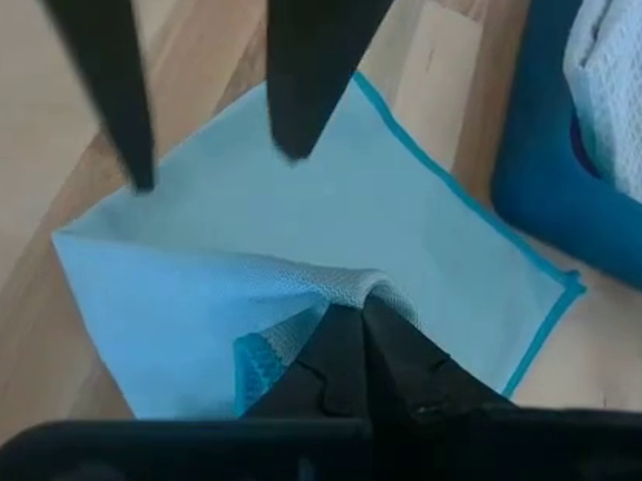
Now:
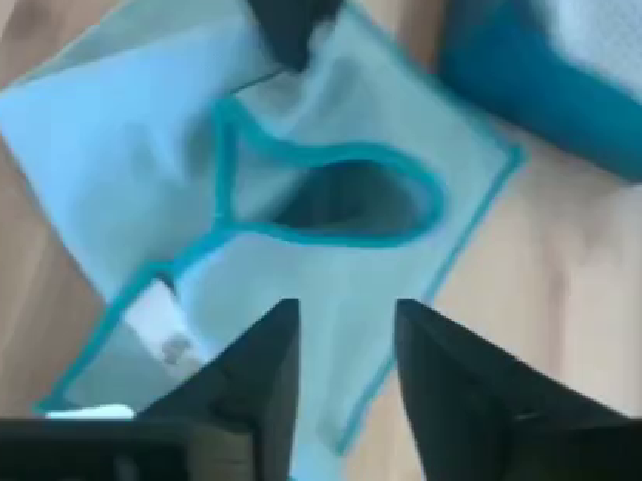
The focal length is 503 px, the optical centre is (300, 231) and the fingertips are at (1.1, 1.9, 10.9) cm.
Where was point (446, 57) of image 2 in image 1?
[500, 192]
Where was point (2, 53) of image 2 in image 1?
[79, 174]
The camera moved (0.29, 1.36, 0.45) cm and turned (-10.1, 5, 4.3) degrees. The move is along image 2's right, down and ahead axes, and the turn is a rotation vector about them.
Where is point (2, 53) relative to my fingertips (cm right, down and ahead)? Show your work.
Same point in image 1: (79, 174)
Lens distortion: too large to triangulate
Estimated depth: about 20.3 cm
Right of the camera: about -12.2 cm
Down from the camera: about -7.3 cm
Offset = (right, down, depth) - fingertips = (-12.2, -7.3, 20.3) - (1.1, 1.9, 10.9) = (-13.3, -9.2, 9.4) cm
Between the fingers? no
